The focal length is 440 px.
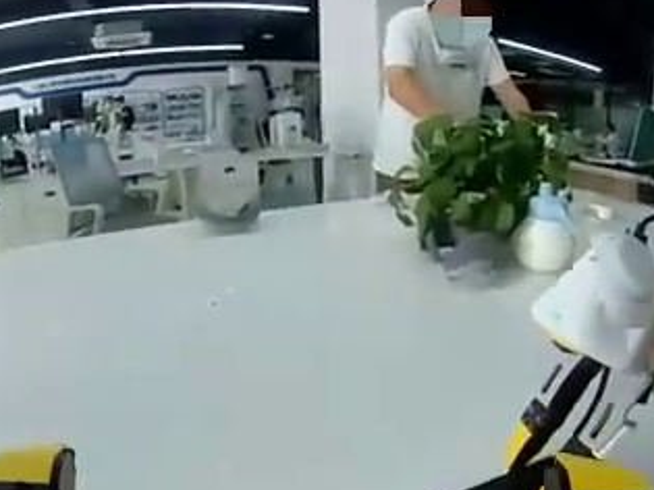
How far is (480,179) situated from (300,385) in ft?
1.652

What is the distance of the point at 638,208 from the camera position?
3.974 feet

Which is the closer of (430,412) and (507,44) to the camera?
(430,412)

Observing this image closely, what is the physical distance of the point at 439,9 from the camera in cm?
135.5

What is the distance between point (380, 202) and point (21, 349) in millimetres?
1068

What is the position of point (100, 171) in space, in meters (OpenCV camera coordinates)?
(-1.243, -0.403, 2.163)

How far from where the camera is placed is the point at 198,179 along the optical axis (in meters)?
2.680

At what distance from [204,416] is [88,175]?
2.125 meters

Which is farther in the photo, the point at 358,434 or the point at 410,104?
the point at 410,104

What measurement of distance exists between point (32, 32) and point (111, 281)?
4.957 m

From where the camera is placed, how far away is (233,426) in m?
0.380

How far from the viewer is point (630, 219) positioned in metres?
1.083

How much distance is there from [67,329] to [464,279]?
2.096 feet

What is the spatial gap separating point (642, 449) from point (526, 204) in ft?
1.711

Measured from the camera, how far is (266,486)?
0.309m

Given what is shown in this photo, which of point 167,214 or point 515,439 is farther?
point 167,214

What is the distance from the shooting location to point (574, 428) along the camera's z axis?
343 mm

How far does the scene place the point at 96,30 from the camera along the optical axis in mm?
4247

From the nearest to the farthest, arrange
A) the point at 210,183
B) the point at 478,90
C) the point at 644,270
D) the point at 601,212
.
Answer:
the point at 644,270 < the point at 601,212 < the point at 478,90 < the point at 210,183

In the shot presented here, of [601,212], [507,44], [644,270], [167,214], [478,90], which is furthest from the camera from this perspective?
[507,44]

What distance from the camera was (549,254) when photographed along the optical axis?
0.715m

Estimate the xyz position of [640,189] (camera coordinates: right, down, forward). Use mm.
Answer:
(1361, -231, 1537)

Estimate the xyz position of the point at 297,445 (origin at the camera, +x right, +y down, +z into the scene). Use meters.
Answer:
(-0.025, 0.176, 0.358)
